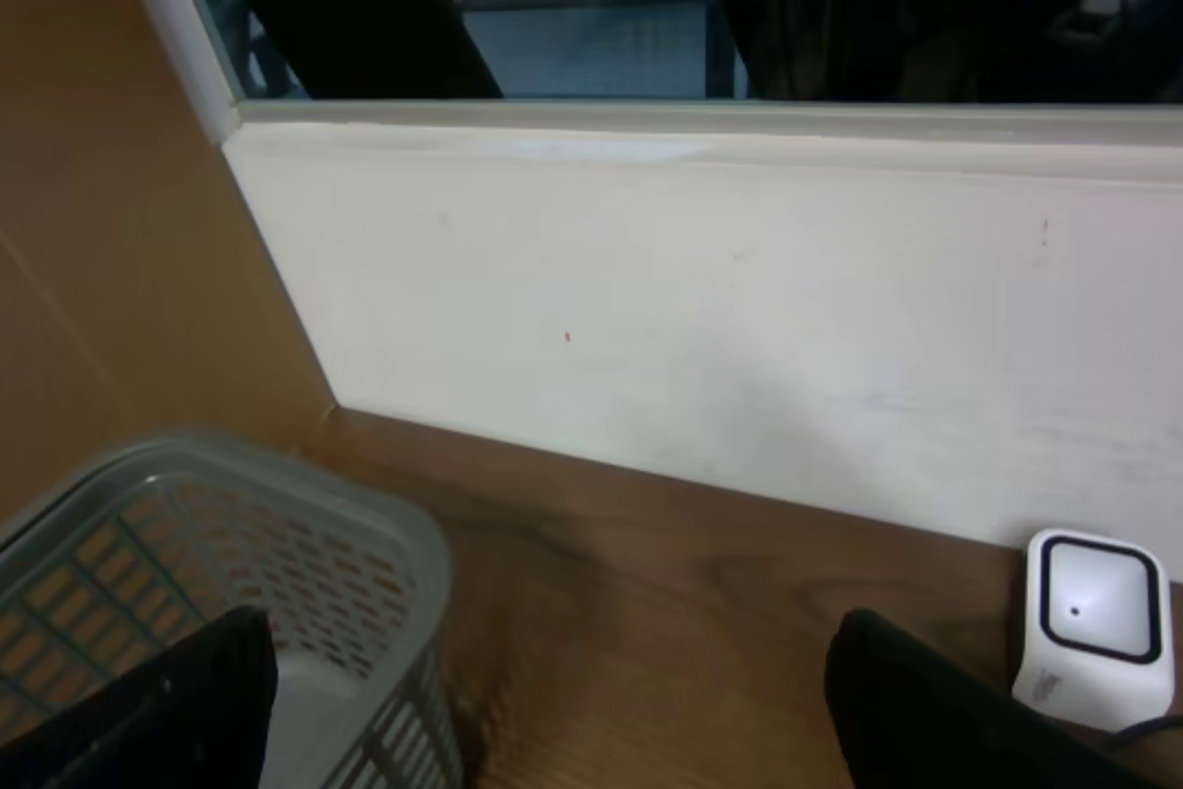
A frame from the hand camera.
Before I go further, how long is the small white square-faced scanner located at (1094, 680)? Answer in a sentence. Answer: Along its longest axis, the small white square-faced scanner located at (1094, 680) measures 13.9 cm.
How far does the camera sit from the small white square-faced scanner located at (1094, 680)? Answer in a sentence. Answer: Looking through the camera, the small white square-faced scanner located at (1094, 680) is about 49.6 cm away.
